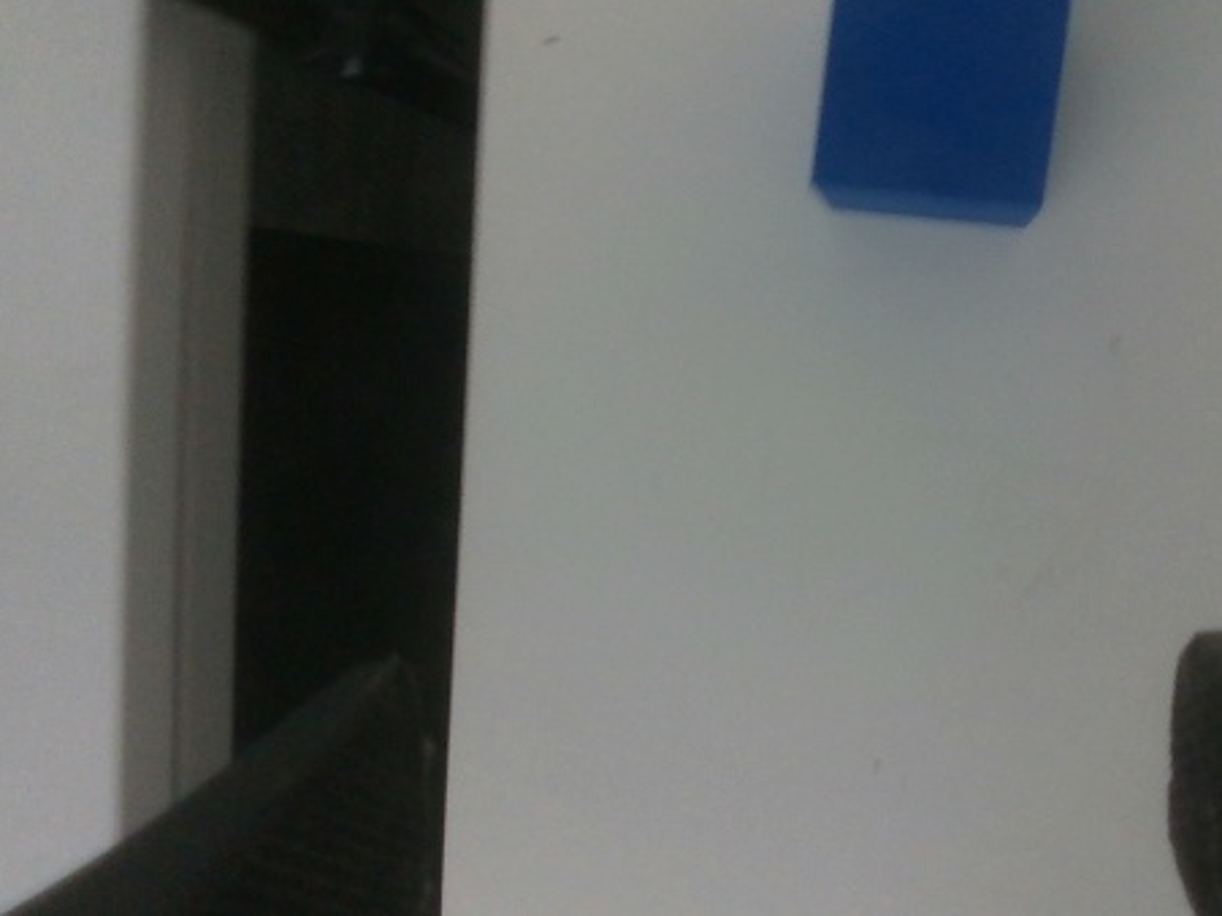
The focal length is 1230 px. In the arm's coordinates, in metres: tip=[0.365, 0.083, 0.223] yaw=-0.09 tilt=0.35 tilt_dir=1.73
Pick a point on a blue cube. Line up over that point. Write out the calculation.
Blue cube: pixel (952, 20)
Going straight down, the gripper lands at: (858, 533)
Error right in the image ~ 0.023 m
Error up in the image ~ 0.108 m
Image right, in the arm's axes = (cos(yaw), sin(yaw)) = (cos(-0.09), sin(-0.09)) = (0.996, -0.090)
Image up, in the arm's axes = (-sin(yaw), cos(yaw)) = (0.090, 0.996)
Move = error right * image right + error up * image up = 0.023 * (0.996, -0.090) + 0.108 * (0.090, 0.996) = (0.033, 0.105) m
Target = tip + move = (0.365, 0.083) + (0.033, 0.105) = (0.398, 0.188) m
Length of the move = sqrt(0.033**2 + 0.105**2) = 0.110 m
Already lined up (within 0.02 m)? 0.110 >= 0.02, so no
